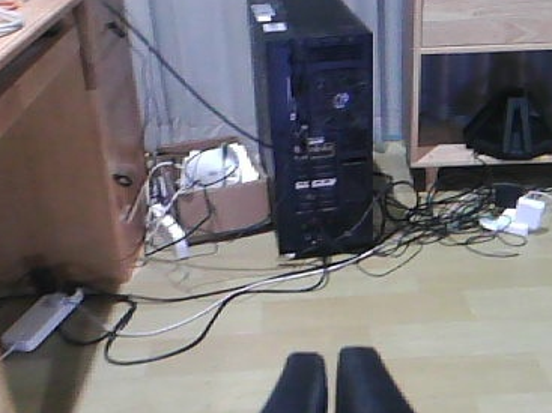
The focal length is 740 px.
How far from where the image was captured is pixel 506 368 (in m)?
1.51

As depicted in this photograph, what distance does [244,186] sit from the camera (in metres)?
2.04

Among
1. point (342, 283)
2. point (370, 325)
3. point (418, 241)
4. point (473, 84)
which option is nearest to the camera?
point (370, 325)

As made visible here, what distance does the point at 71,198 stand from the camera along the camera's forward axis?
71.10 inches

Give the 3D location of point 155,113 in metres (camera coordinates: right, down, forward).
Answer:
(-0.386, -0.301, 2.454)

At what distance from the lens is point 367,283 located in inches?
72.38

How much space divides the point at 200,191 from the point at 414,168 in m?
0.74

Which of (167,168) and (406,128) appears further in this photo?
(406,128)

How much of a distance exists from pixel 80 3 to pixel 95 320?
0.71 metres

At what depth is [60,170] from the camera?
1.77m

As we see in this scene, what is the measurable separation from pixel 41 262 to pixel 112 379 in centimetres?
44.3

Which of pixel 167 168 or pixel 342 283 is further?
pixel 167 168

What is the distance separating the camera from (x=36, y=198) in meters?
1.81

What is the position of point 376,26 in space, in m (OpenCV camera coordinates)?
(0.325, -0.577, 2.370)

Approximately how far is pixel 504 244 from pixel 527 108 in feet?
1.44

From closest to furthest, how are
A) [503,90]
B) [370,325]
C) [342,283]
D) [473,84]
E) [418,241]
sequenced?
[370,325]
[342,283]
[418,241]
[503,90]
[473,84]

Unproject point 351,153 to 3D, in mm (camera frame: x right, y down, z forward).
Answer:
(189, -130, 1845)

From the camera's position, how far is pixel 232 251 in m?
2.03

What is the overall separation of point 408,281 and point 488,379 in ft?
1.30

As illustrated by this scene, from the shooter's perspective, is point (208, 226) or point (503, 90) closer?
point (208, 226)

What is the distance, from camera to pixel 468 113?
2.46 metres

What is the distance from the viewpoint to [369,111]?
70.52 inches

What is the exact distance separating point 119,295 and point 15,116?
735mm
